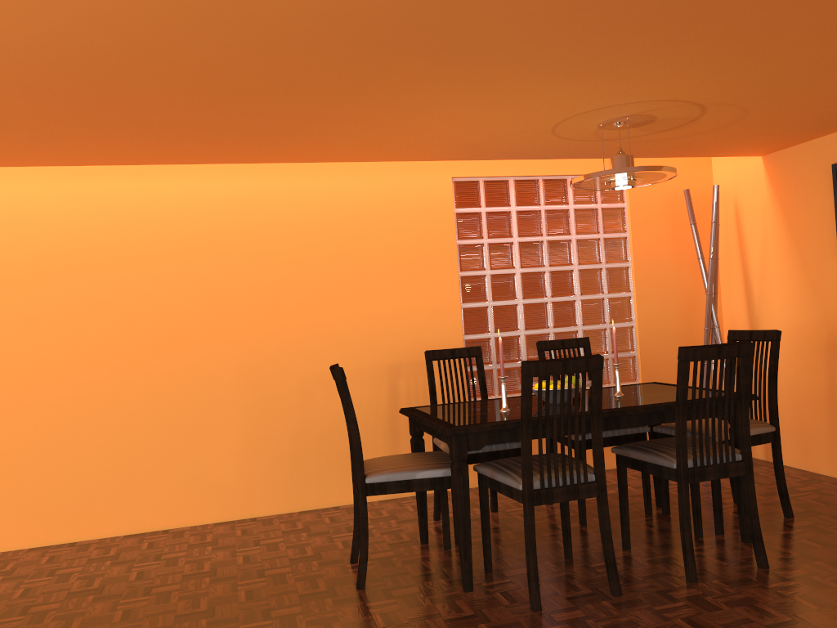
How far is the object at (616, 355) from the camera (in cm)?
303.1
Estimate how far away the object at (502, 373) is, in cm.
281.1
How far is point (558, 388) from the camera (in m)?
2.921
